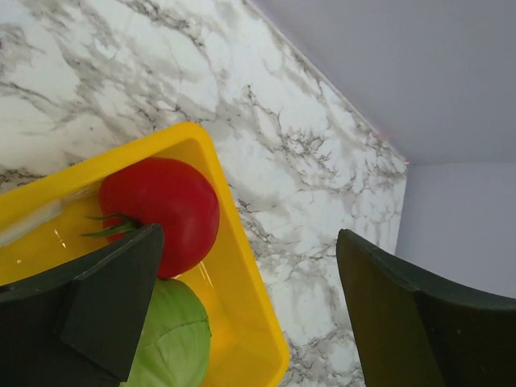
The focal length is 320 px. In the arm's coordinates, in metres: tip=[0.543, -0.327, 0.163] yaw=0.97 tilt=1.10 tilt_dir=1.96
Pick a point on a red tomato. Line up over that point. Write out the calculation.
Red tomato: at (164, 191)
Going straight down, the gripper lands at: (176, 226)
Gap right in the image ≈ -0.003 m
Gap up in the image ≈ 0.021 m
Image right, in the arm's axes = (cos(yaw), sin(yaw)) = (cos(0.97), sin(0.97)) = (0.565, 0.825)
Image up, in the arm's axes = (-sin(yaw), cos(yaw)) = (-0.825, 0.565)
Move = gap right × image right + gap up × image up = -0.003 × (0.565, 0.825) + 0.021 × (-0.825, 0.565) = (-0.019, 0.009) m
Goal = tip + move = (0.543, -0.327) + (-0.019, 0.009) = (0.524, -0.318) m
Distance to move = √((-0.019)² + 0.009²) = 0.021 m
Lined up already (within 0.02 m)? 0.021 ≥ 0.02, so no
